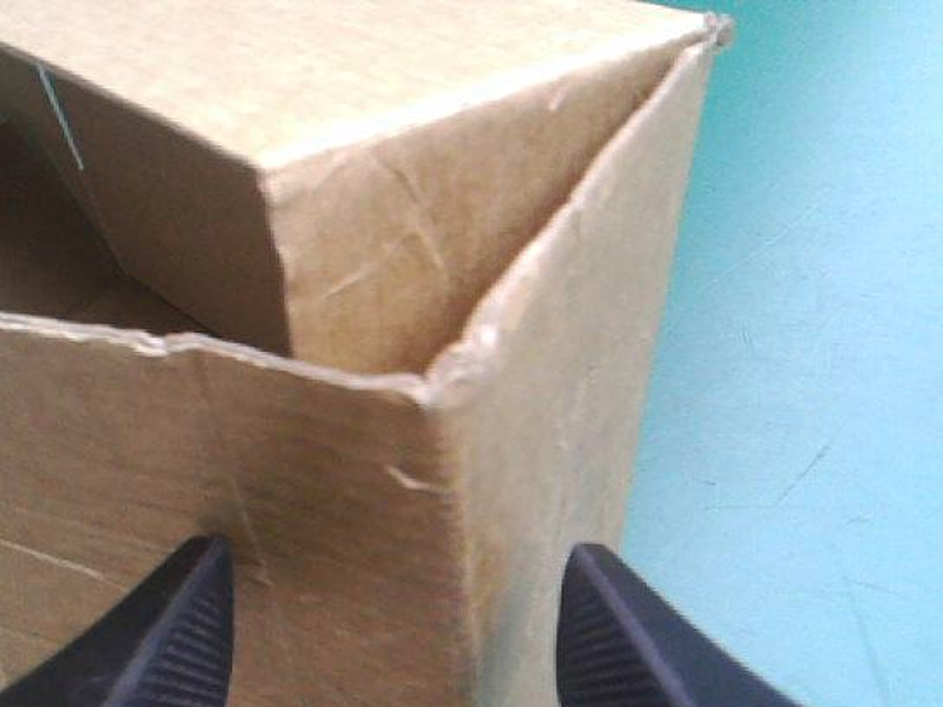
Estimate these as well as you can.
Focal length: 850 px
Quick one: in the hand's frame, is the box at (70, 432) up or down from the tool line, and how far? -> 2.2 cm up
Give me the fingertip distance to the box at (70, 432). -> Around 5.3 cm
